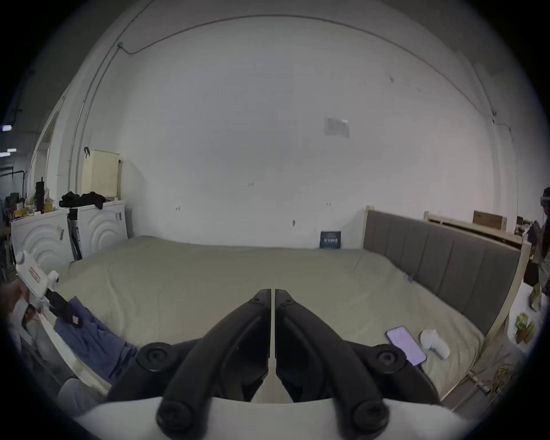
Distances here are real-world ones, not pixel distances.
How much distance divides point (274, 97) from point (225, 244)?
1.28 metres

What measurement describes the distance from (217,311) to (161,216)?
117.9 centimetres

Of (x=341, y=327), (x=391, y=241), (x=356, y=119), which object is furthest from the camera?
(x=356, y=119)

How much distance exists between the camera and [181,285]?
59.0 cm

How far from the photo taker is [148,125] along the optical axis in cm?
110.4

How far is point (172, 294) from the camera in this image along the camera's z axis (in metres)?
0.51

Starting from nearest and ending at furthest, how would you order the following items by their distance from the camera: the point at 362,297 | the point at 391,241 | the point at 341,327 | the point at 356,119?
1. the point at 341,327
2. the point at 362,297
3. the point at 391,241
4. the point at 356,119

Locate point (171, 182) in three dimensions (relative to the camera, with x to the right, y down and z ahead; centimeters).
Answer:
(-89.0, -32.3, 119.6)

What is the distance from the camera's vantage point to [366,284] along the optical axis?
2.045ft

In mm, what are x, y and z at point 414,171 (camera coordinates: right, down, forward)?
(1373, -482, 1175)

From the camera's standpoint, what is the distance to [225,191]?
1210 mm

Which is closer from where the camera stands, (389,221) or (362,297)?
(362,297)

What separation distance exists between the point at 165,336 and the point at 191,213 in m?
1.06

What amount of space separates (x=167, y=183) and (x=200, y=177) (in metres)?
0.34

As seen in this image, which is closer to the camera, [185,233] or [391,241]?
[391,241]

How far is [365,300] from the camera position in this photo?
518 mm

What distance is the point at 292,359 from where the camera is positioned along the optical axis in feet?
0.22

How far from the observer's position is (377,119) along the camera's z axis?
43.66 inches

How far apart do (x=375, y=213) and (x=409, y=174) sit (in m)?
0.70

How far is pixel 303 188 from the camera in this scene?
1209mm

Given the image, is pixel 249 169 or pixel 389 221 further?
pixel 249 169

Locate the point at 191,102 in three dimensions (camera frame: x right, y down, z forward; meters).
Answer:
(-0.754, -1.059, 1.088)

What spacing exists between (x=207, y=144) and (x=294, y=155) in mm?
707
